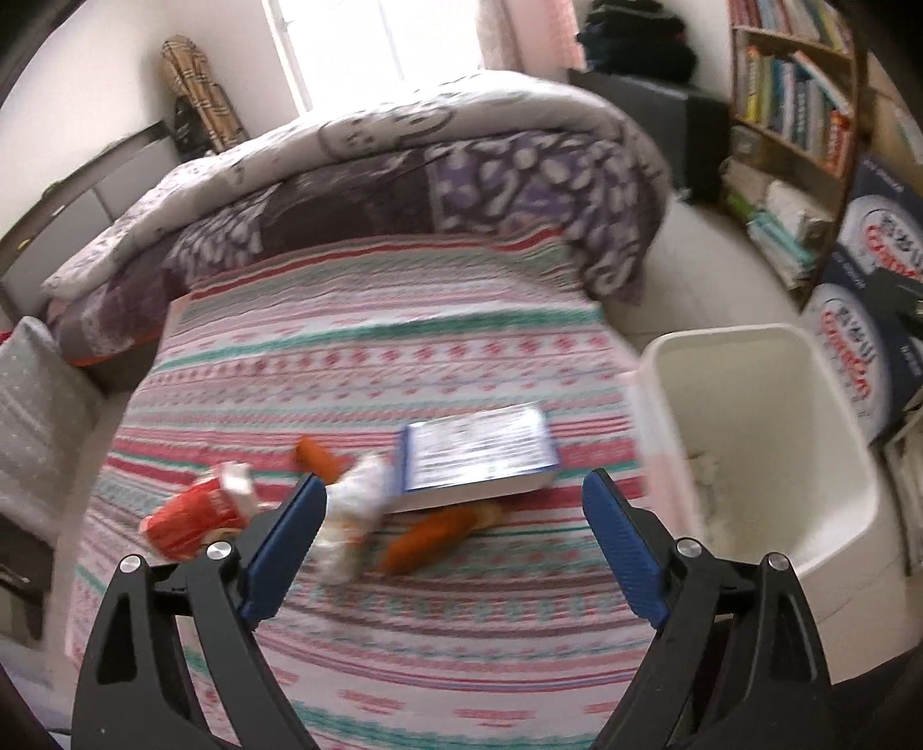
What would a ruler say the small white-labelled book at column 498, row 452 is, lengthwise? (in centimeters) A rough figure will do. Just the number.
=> 9
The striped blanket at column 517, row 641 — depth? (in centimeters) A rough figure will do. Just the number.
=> 16
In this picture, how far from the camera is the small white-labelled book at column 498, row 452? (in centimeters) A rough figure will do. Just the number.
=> 20
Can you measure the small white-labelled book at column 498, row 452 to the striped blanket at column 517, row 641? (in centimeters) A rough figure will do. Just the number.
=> 11
